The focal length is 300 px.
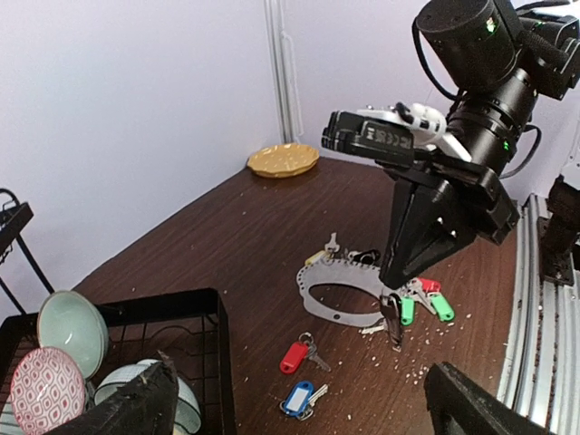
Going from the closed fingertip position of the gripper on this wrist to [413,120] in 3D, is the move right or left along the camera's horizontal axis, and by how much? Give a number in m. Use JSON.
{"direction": "right", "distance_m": 0.064}

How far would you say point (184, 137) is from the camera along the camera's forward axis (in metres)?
0.65

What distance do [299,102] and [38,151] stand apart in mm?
709

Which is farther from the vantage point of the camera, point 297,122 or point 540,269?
point 297,122

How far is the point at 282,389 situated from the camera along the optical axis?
1.065ft

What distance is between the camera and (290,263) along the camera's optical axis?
50.5 centimetres

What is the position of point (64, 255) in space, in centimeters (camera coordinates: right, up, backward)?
(-45.7, -5.6, -47.5)

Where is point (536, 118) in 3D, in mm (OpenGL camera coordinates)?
(527, 239, -504)

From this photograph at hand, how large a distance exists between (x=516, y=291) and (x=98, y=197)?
30.22 inches

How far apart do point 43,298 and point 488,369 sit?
75.2cm

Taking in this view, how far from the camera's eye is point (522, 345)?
0.32 meters

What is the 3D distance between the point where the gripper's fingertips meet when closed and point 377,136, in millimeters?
131

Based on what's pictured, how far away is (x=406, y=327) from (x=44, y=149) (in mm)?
653

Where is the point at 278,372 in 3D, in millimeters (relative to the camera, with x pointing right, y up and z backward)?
(-24, -178, -343)

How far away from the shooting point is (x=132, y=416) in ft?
0.21

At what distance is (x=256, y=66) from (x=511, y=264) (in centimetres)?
78.0

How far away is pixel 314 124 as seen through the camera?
88.6 cm

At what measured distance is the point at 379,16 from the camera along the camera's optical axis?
0.60 meters

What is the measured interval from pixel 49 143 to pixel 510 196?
1005mm

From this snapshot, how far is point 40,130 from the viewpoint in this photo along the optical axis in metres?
0.38

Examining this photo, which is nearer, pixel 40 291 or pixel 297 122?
pixel 40 291

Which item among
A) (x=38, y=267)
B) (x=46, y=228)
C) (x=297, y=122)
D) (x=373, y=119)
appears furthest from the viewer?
(x=297, y=122)

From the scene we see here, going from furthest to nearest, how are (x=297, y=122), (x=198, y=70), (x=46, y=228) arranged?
(x=297, y=122) → (x=198, y=70) → (x=46, y=228)

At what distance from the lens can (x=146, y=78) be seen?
20.83 inches

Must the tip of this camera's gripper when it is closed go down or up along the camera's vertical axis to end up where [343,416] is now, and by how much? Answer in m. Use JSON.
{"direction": "down", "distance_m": 0.156}

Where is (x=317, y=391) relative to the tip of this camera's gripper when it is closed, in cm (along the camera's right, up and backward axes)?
(2.1, -13.7, -22.3)

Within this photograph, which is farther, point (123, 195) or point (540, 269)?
point (123, 195)
